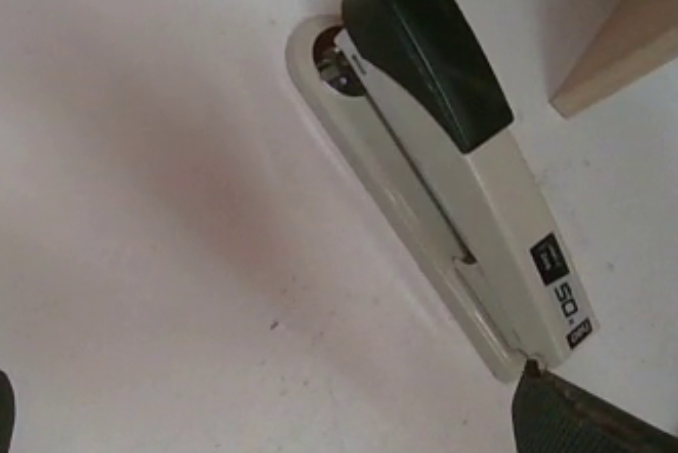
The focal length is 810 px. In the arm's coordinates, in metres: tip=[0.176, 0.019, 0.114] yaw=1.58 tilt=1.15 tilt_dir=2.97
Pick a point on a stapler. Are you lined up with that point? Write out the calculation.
Stapler: at (390, 72)
Spot straight below the gripper: (130, 424)
Gap right in the image ≈ 0.069 m
Gap up in the image ≈ 0.110 m
Image right, in the arm's axes = (cos(yaw), sin(yaw)) = (cos(1.58), sin(1.58)) = (-0.009, 1.000)
Image up, in the arm's axes = (-sin(yaw), cos(yaw)) = (-1.000, -0.009)
Move = gap right * image right + gap up * image up = 0.069 * (-0.009, 1.000) + 0.110 * (-1.000, -0.009) = (-0.111, 0.068) m
New position = tip + move = (0.176, 0.019) + (-0.111, 0.068) = (0.065, 0.087) m
Length of the move = sqrt((-0.111)^2 + 0.068^2) = 0.130 m
Lined up (within 0.02 m)? 0.130 >= 0.02, so no
